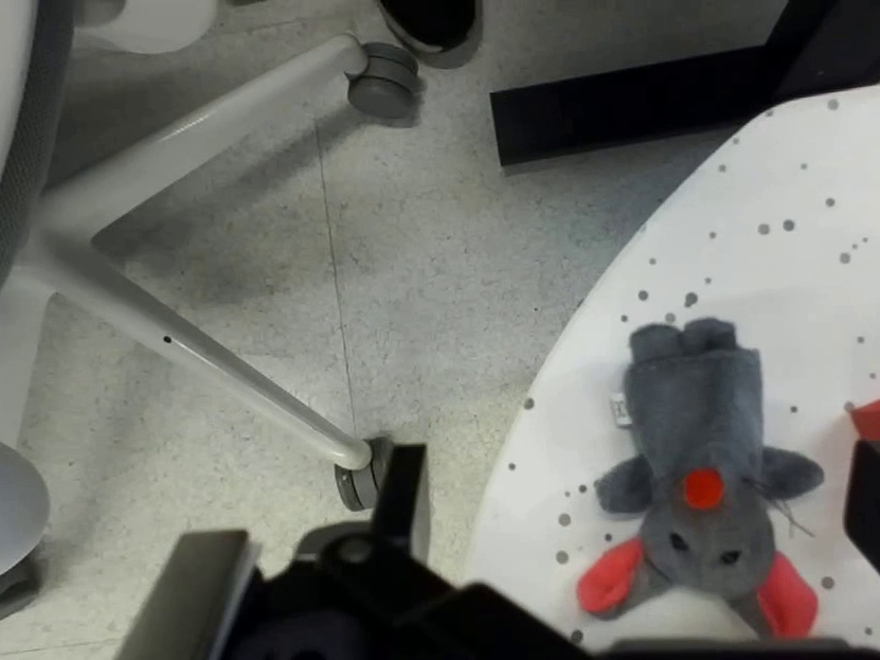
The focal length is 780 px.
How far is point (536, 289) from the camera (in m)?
0.757
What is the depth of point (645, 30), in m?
0.774
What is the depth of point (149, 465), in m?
0.760
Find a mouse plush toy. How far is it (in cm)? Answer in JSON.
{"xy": [702, 480], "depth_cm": 14.8}
